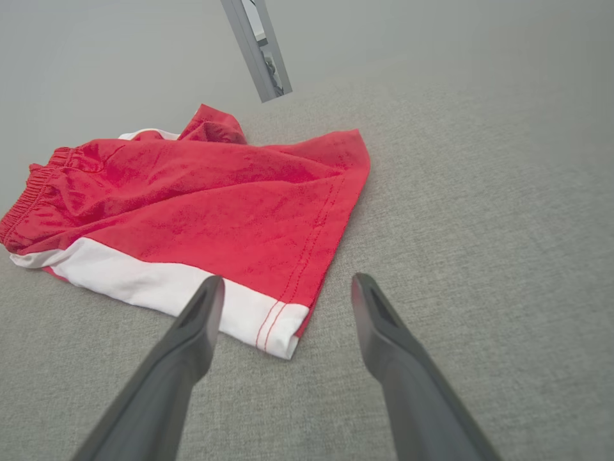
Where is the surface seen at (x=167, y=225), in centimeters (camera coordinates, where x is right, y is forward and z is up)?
(-8.8, 19.3, 0.3)

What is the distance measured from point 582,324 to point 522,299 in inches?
0.68

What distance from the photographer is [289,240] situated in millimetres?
160

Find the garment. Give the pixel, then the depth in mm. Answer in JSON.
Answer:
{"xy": [206, 212], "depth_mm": 188}

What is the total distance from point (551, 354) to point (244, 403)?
0.346 ft

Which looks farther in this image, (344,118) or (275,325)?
(344,118)

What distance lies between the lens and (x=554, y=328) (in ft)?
0.346

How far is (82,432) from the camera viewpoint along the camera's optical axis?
13.3 cm

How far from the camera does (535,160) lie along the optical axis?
15.6cm

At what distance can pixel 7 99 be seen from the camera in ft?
1.909

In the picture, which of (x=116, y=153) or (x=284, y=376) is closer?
(x=284, y=376)

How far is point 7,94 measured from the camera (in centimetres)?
57.6

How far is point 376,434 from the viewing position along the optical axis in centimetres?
10.2

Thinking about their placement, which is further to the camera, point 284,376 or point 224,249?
point 224,249

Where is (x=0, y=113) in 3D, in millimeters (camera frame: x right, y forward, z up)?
(-645, 595, 248)

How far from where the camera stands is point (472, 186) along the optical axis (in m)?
0.157

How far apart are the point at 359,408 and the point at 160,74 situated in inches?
26.93

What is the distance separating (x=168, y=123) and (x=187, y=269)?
1.961ft
